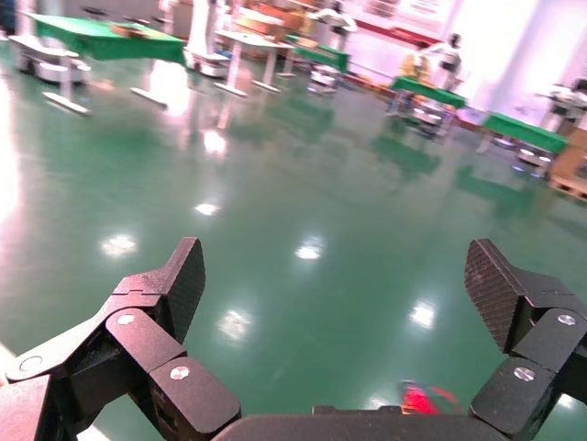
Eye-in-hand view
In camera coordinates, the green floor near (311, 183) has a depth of 3.05 meters.
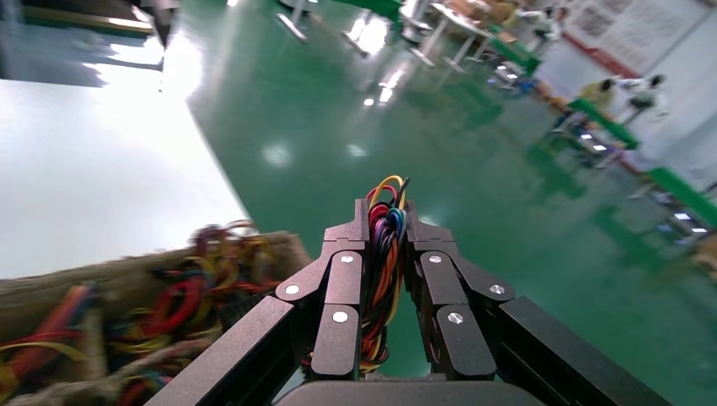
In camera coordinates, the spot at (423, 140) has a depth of 3.02 meters.
